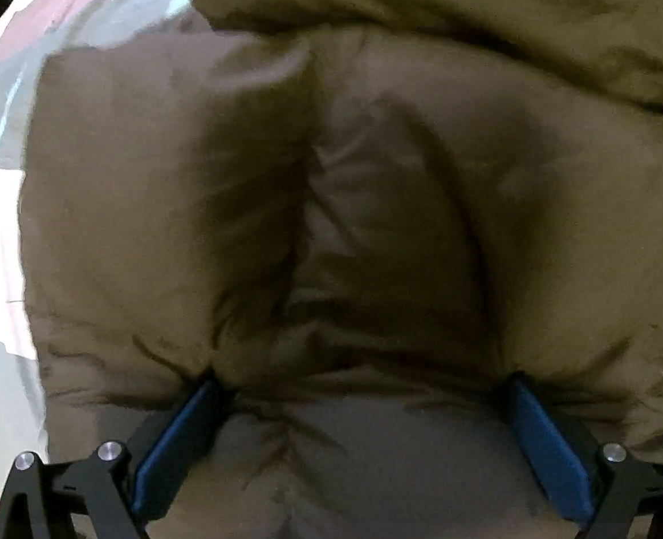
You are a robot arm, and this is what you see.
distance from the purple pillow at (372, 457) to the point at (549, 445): Can't see any purple pillow.
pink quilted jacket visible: Nope.
